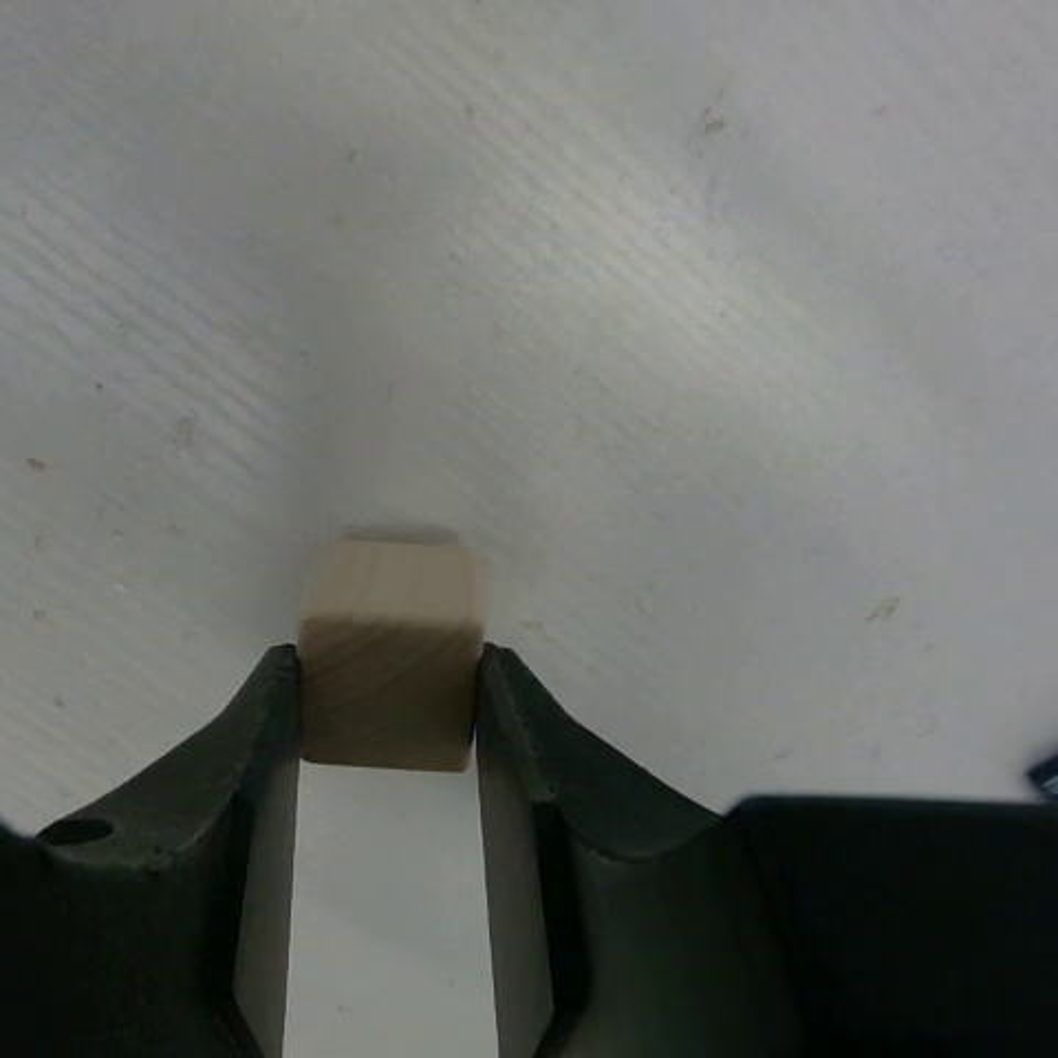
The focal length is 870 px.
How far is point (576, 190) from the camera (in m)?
0.141
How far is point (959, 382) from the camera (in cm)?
15.4
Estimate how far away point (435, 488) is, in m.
0.161
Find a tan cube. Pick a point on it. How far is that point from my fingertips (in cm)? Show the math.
Where the fingertips would meet: pixel (397, 647), depth ≈ 14.9 cm
Tan cube: pixel (395, 618), depth ≈ 13.7 cm
Ahead = object depth - fingertip depth = 13.7 - 14.9 = -1.2 cm
Right of the fingertips ≈ 0.0 cm
Down from the fingertips ≈ -0.6 cm
Straight-line distance = sqrt(ahead^2 + right^2 + down^2) = sqrt((-1.2)^2 + 0.0^2 + (-0.6)^2) = 1.3 cm
